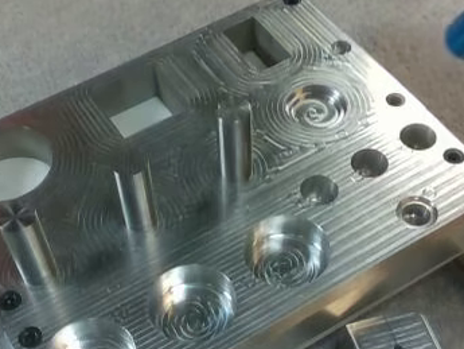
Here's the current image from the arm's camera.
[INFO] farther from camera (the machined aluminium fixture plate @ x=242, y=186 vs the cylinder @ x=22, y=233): The machined aluminium fixture plate
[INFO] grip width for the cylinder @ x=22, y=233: 1.6 centimeters
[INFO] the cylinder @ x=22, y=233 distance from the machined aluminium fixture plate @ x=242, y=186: 11.5 centimeters
